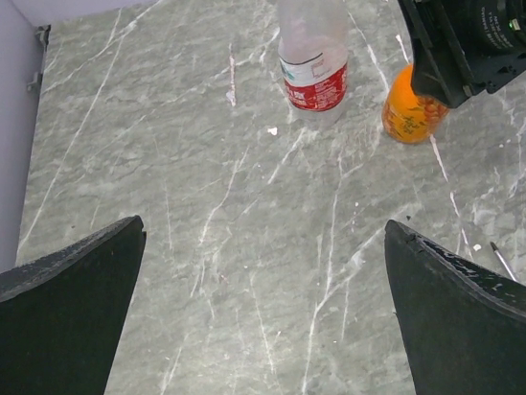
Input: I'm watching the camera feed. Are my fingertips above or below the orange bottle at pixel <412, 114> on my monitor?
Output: Below
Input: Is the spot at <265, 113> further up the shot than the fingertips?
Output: Yes
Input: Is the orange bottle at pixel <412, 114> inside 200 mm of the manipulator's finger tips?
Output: No
